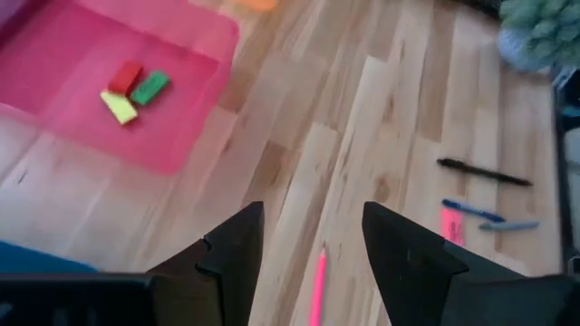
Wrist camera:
The camera's distance to pixel (x=256, y=141) comes out to 35 cm.
The estimated depth of pixel (x=285, y=113) from the camera is 38 cm.
A string stretched from pixel (x=285, y=113) to pixel (x=256, y=141) would measure 6 cm.
From the lens, pixel (x=322, y=144) is about 37 cm away.
The range from the camera to pixel (x=153, y=81) is 35 cm.
Looking through the camera, pixel (x=153, y=95) is about 34 cm away.
The estimated depth of pixel (x=442, y=185) from the camera is 38 cm.
Measured point to point, pixel (x=322, y=144) and pixel (x=153, y=95) are 21 cm apart.
